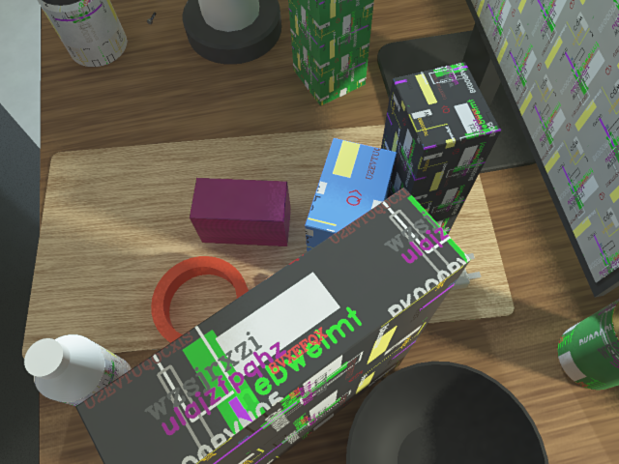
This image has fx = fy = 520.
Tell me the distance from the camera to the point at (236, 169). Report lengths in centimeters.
About 63.4 centimeters from the camera.

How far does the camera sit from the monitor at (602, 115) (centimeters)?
It's about 37.8 centimeters away.

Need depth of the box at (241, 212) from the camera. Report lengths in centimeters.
The box at (241, 212) sits about 53.6 centimeters away.

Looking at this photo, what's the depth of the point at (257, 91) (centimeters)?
Roughly 68.8 centimeters from the viewpoint.

